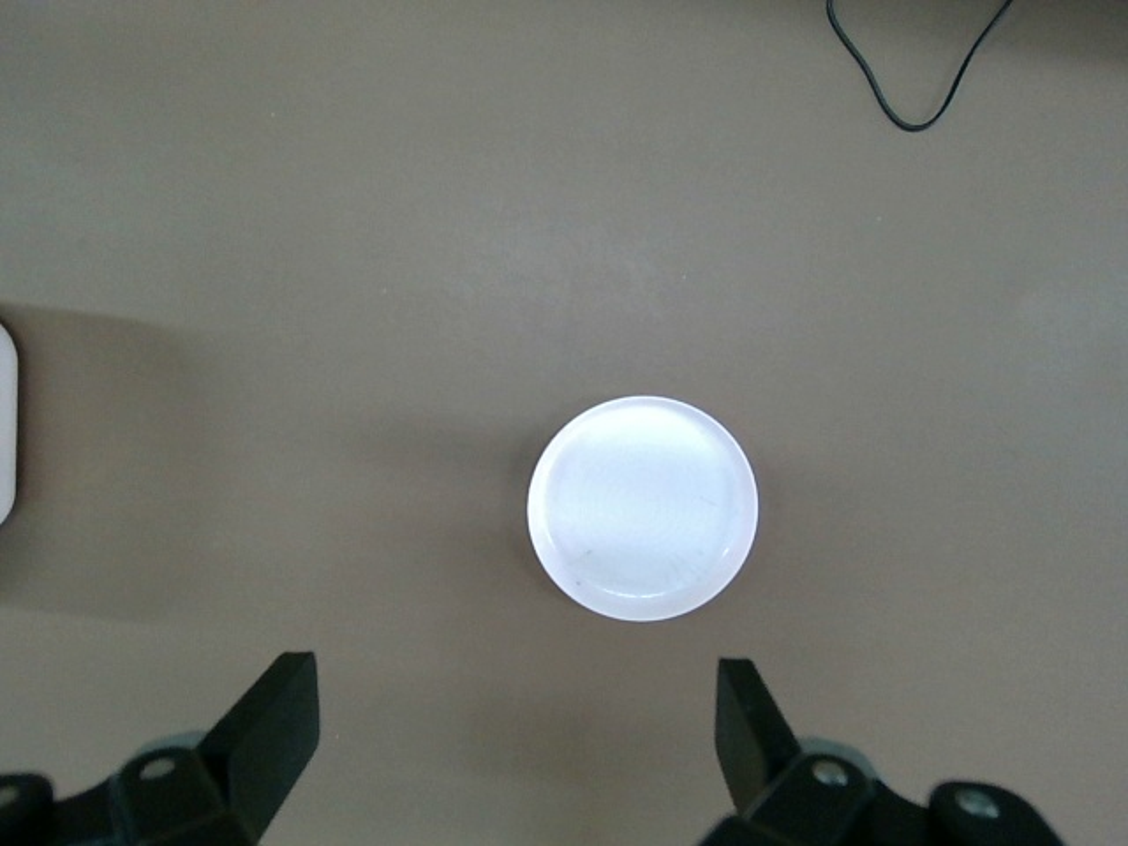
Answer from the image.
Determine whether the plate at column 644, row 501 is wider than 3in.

yes

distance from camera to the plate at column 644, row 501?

roughly 22.2in

